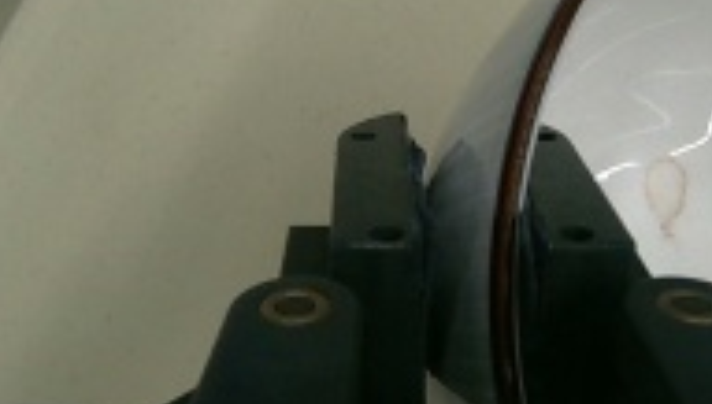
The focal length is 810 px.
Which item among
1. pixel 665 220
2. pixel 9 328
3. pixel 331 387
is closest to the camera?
pixel 331 387

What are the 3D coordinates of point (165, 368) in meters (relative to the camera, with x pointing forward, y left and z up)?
(0.177, 0.041, -0.036)

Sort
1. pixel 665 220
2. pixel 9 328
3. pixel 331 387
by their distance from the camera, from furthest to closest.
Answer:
pixel 9 328 → pixel 665 220 → pixel 331 387

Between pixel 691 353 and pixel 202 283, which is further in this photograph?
pixel 202 283

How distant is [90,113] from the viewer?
0.183m

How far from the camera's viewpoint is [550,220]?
0.082 meters

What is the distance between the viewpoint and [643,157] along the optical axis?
139 millimetres

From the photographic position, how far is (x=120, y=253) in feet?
0.588

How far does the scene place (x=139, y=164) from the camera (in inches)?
7.18

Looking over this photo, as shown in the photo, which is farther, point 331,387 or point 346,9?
point 346,9

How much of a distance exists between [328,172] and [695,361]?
12.8 centimetres

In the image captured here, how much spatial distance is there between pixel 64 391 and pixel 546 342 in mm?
127

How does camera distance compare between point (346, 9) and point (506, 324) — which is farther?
point (346, 9)

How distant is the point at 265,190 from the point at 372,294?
107 mm

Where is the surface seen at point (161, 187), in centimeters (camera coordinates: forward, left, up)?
(18.2, 4.3, 0.3)

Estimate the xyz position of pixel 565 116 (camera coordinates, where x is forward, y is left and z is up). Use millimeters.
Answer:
(134, -35, 14)

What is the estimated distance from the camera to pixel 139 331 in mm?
177

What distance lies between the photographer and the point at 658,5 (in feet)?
0.368

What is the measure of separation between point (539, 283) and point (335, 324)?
0.069 ft

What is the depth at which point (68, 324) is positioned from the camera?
0.176m

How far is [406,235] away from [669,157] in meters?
0.075

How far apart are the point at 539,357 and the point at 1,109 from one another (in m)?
0.143

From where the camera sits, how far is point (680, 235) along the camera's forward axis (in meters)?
0.146
